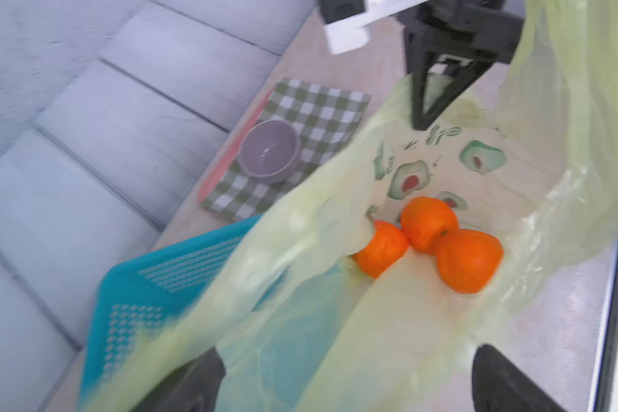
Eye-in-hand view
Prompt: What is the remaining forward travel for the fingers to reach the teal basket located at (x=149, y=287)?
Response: Along the tool axis, the teal basket sits beyond the tool tip by 263 millimeters.

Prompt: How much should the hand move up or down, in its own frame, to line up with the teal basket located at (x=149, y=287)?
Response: The TCP, moving up or down in the tool frame to center on the teal basket located at (x=149, y=287), needs to go 232 millimeters down.

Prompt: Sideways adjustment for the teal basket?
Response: The left-right offset of the teal basket with respect to the end effector is 277 millimeters to the left.

